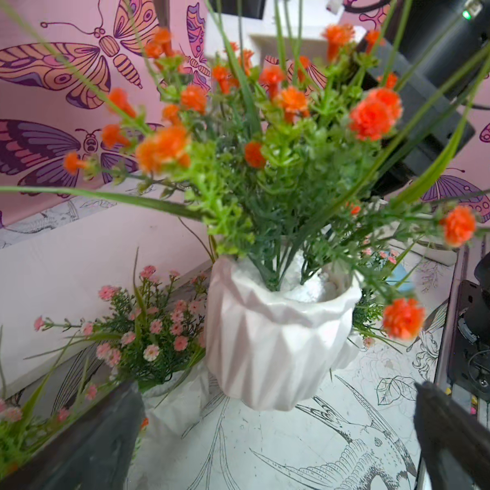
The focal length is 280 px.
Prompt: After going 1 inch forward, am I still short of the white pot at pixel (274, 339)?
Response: yes

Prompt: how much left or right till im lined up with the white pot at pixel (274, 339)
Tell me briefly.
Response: Something like 0.1 inches to the left.

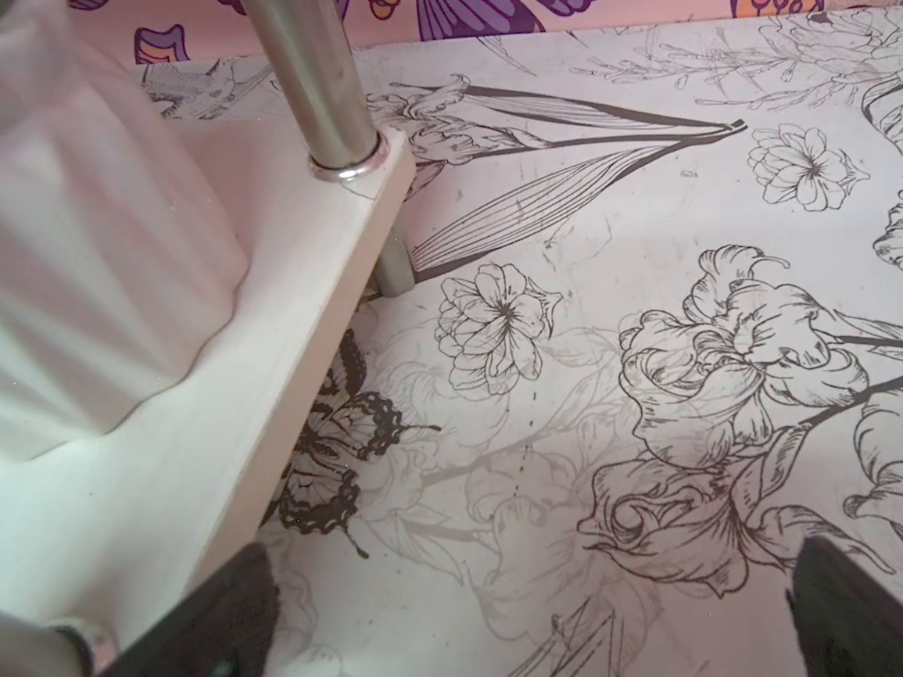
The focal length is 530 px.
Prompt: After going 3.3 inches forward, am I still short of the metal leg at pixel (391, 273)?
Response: yes

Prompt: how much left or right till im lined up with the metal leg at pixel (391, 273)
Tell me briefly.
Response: Something like 2.5 inches to the left.

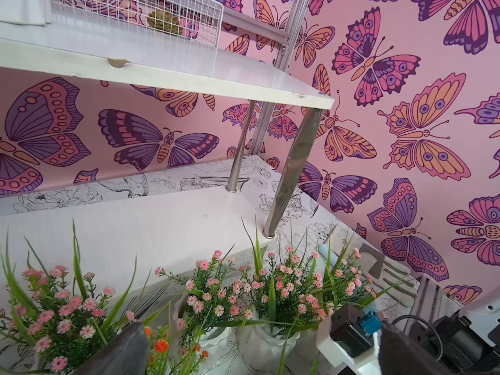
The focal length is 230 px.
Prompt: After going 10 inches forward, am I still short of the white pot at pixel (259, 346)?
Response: no

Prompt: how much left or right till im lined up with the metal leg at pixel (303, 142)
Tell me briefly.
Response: Something like 2.7 inches to the right.

